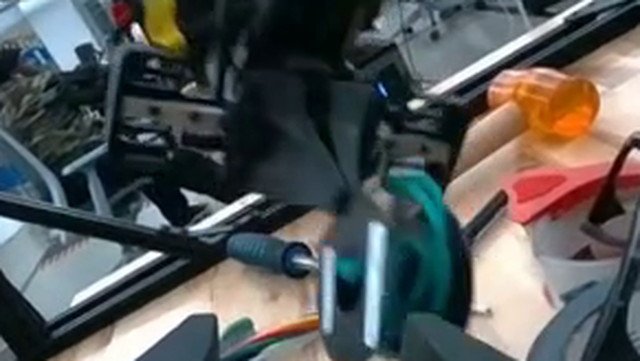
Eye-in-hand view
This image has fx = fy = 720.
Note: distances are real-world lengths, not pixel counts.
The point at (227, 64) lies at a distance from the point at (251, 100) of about 0.029 meters.
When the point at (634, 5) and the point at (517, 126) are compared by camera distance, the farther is the point at (634, 5).
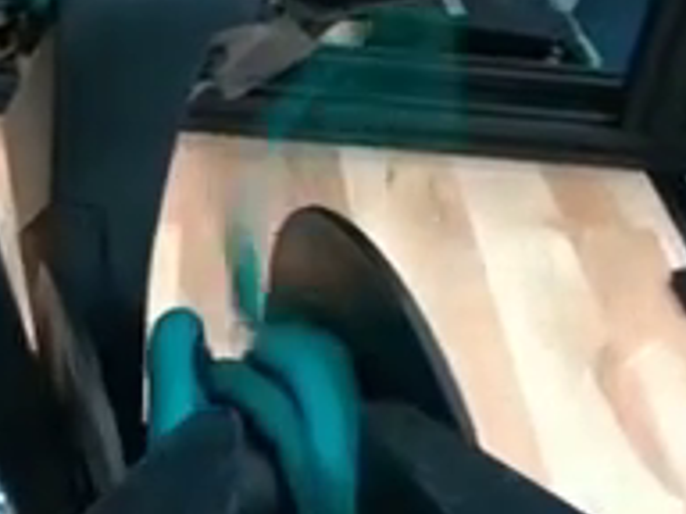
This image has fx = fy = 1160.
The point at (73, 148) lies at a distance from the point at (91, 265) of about 0.015 meters.
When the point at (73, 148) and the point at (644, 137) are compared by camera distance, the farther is the point at (644, 137).
